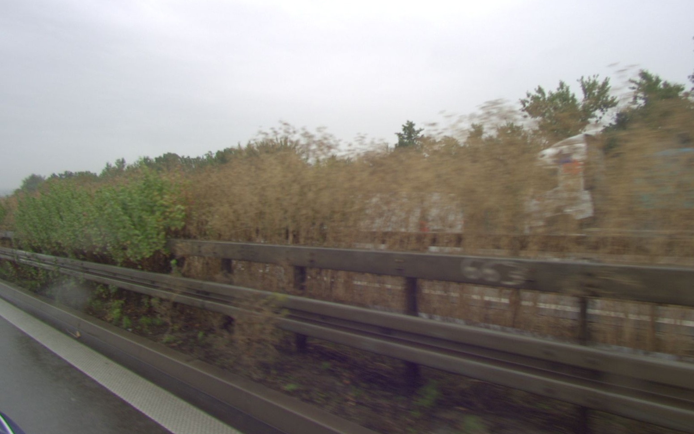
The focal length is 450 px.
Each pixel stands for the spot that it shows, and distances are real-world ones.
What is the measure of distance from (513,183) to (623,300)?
1.07m

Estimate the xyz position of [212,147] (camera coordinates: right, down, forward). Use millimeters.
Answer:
(-2043, -1030, 6904)

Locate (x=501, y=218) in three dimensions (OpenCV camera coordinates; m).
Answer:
(1.16, 0.01, 3.30)

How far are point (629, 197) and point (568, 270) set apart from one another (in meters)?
0.71

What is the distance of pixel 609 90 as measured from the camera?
130 inches

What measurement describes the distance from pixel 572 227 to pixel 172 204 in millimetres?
4702

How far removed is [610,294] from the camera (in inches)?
92.3

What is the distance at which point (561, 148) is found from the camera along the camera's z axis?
340cm

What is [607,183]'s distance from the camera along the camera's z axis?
286 cm

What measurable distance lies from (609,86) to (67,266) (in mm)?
9125

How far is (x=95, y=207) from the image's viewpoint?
8.13 m

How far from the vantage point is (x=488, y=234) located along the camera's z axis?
3.57 meters

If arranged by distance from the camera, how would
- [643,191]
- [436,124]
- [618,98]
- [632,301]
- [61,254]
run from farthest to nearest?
[61,254] > [436,124] > [618,98] > [643,191] > [632,301]

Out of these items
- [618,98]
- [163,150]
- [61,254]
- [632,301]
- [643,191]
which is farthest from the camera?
[61,254]

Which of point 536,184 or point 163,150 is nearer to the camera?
point 536,184

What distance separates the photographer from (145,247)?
579 centimetres

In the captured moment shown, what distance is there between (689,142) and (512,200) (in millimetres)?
1115

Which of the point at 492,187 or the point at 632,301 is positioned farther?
the point at 492,187

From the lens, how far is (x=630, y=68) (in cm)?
321

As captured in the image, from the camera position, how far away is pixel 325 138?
477 centimetres

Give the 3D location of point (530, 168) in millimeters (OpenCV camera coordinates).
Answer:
(1277, -328, 3045)

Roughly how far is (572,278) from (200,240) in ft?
15.4

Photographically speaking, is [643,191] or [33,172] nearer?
[643,191]
